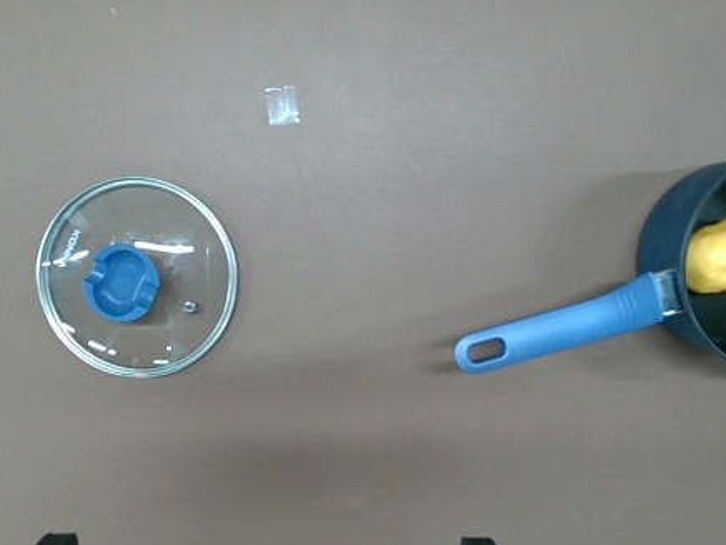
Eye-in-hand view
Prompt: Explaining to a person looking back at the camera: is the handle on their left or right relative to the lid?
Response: Left.

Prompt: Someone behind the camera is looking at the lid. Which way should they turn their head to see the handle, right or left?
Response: Right.

